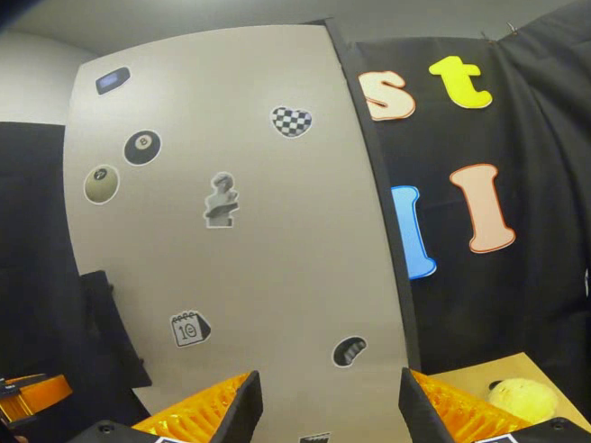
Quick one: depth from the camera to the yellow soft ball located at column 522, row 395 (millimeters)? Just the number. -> 334
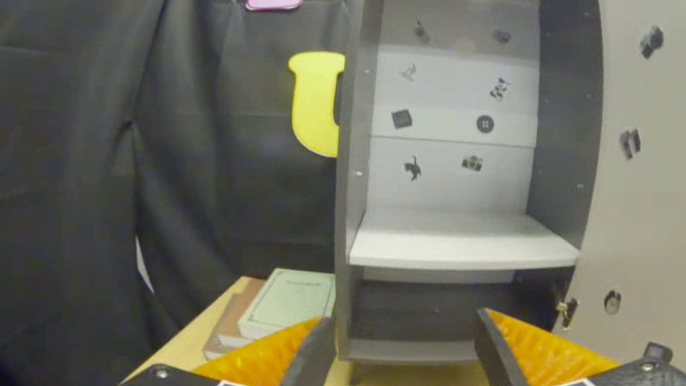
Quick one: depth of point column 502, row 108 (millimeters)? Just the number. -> 637
